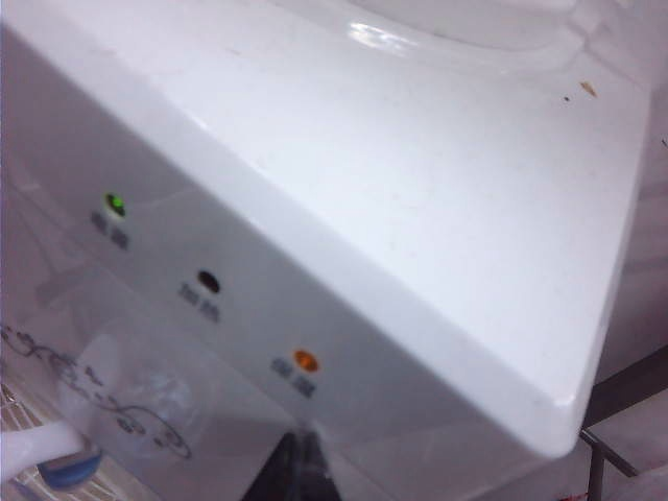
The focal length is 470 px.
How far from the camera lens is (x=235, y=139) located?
83 mm

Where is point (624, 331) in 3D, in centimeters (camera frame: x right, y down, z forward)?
(22.1, 6.4, 37.0)

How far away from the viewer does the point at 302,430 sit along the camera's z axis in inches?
3.97

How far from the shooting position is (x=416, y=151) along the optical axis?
10.4 cm

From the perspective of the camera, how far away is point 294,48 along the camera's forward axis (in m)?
0.110

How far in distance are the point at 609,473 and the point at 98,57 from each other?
1.526ft

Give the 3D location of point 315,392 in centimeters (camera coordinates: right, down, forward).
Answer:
(-0.5, 2.8, 9.1)

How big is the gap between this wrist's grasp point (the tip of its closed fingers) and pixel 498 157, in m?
0.079

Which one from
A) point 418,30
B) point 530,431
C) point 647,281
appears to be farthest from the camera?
point 647,281

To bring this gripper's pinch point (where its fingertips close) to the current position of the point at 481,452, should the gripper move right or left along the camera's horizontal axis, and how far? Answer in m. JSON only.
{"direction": "right", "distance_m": 0.032}

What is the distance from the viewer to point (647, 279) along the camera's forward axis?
1.128 feet

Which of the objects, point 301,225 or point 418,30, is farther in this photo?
point 418,30

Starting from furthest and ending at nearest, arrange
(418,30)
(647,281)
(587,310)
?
1. (647,281)
2. (418,30)
3. (587,310)

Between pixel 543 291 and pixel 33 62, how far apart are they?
10.0cm

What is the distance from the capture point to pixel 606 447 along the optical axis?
41.7cm

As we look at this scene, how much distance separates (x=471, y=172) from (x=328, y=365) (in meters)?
0.055

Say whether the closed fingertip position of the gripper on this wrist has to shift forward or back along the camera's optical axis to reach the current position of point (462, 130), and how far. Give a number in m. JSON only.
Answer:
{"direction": "forward", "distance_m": 0.022}

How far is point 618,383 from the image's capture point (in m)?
0.370

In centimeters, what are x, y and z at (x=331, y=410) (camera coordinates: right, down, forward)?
(-0.2, 3.1, 9.2)

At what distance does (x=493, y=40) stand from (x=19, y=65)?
12.9 centimetres

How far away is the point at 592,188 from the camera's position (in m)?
0.126

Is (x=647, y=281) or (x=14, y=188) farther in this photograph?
(x=647, y=281)

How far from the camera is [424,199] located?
94 millimetres

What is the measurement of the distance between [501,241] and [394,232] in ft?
0.085

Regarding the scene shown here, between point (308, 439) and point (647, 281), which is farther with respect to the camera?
point (647, 281)

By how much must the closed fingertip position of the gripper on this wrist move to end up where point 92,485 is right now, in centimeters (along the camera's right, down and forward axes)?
(-10.1, 6.8, 11.6)

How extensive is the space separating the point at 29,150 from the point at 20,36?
0.076 feet
